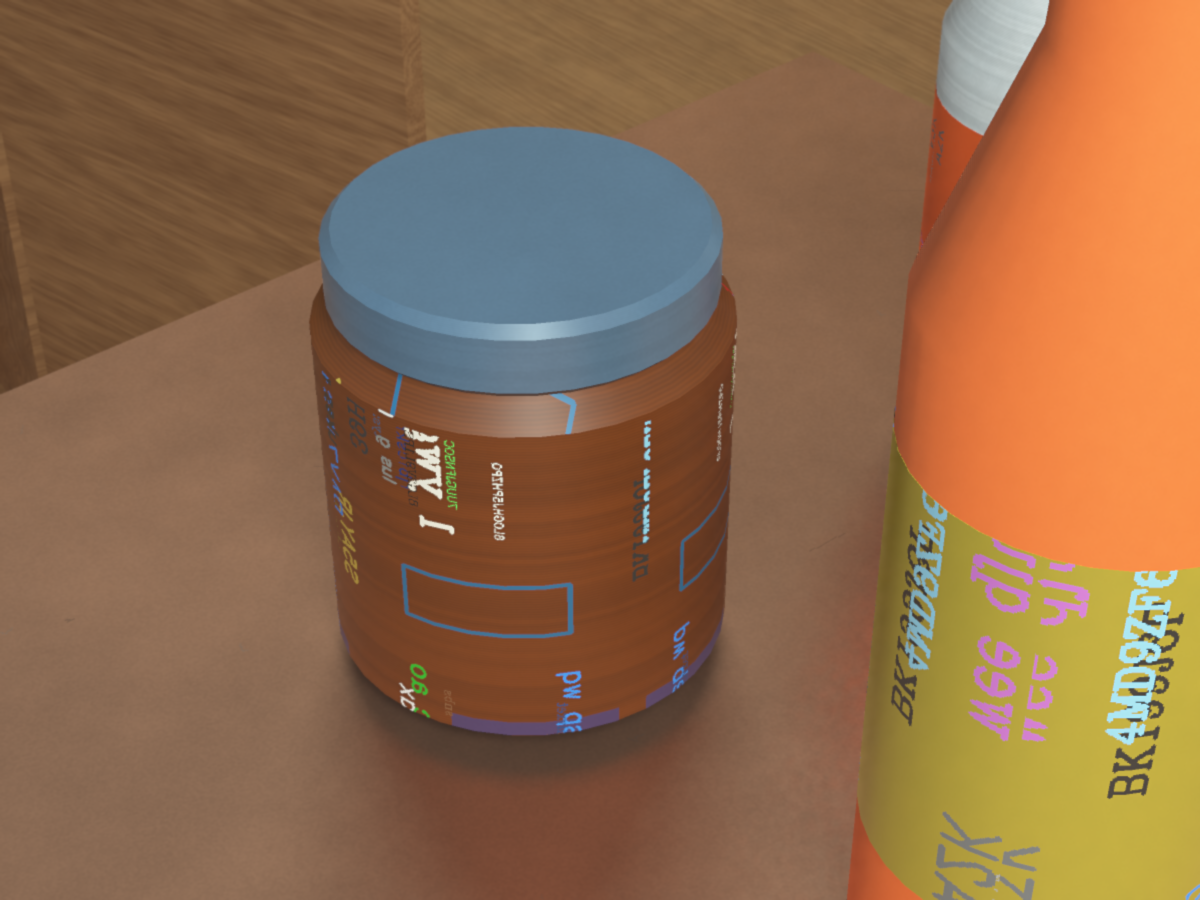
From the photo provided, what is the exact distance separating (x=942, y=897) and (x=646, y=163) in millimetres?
151

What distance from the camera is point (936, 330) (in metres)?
0.286

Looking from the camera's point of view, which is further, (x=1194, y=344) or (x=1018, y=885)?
(x=1018, y=885)

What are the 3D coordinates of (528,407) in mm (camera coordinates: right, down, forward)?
(-12, -7, 372)

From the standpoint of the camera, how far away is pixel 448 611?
39.9 cm

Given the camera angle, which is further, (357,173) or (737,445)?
(357,173)

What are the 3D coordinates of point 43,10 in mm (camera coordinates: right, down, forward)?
(-329, -260, 1270)

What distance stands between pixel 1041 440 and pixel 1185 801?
71 mm

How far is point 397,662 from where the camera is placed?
0.415 metres

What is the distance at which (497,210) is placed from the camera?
1.292 feet

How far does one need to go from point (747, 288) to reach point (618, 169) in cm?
15.2

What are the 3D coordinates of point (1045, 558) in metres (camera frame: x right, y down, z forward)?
(0.059, 0.014, 0.287)

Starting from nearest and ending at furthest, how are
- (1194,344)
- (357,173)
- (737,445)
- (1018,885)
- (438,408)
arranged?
1. (1194,344)
2. (1018,885)
3. (438,408)
4. (737,445)
5. (357,173)

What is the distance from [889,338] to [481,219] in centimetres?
17.2

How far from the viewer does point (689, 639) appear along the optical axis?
42.1cm

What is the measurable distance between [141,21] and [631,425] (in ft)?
2.987

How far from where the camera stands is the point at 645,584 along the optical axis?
0.401 metres

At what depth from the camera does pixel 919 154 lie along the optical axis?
60.9 centimetres

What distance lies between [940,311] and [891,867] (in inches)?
4.00

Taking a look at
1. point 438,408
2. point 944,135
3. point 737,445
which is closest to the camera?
point 438,408

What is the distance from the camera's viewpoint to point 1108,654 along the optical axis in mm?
293

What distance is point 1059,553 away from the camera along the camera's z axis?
11.24 inches
